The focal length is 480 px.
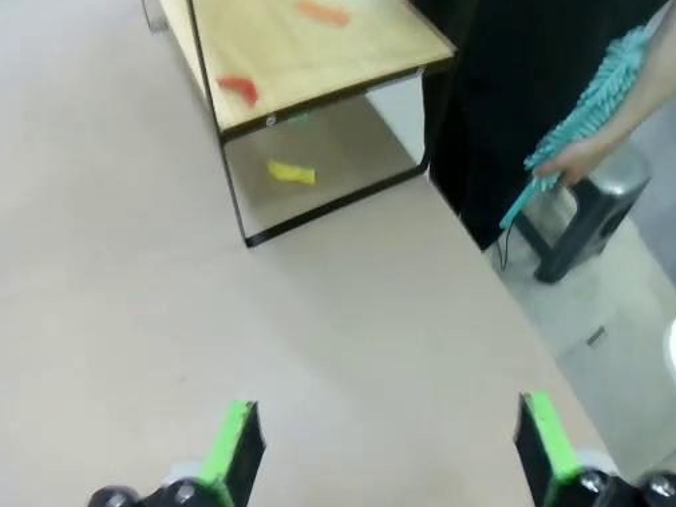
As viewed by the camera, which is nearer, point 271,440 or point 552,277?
point 271,440

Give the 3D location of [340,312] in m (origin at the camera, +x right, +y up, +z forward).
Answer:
(0.002, -0.053, 0.435)

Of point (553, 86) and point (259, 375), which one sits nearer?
point (259, 375)

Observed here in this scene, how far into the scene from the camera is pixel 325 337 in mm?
423

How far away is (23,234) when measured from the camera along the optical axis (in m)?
0.460

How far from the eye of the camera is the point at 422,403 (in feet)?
1.307

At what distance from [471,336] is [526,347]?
0.055 metres

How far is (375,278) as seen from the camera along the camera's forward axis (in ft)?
1.481

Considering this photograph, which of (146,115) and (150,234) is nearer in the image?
(150,234)

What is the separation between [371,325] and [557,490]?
343mm

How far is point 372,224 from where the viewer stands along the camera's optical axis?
479 mm

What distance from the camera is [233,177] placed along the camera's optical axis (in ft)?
1.638

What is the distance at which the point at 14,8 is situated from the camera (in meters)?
0.661

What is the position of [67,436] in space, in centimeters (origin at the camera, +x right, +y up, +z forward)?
(-24.7, -16.4, 36.8)

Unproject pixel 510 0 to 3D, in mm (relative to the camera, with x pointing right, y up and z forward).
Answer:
(216, 323, 528)

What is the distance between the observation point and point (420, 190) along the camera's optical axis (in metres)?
0.499

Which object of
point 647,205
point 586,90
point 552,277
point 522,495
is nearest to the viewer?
point 522,495

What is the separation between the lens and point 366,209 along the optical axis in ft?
1.596

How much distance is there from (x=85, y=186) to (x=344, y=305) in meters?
0.320

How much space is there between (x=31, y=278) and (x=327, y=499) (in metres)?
0.366

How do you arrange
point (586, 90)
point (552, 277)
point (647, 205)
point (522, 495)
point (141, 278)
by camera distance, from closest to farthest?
1. point (522, 495)
2. point (141, 278)
3. point (586, 90)
4. point (552, 277)
5. point (647, 205)

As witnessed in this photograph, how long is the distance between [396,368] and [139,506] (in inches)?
13.52

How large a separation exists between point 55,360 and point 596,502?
459mm
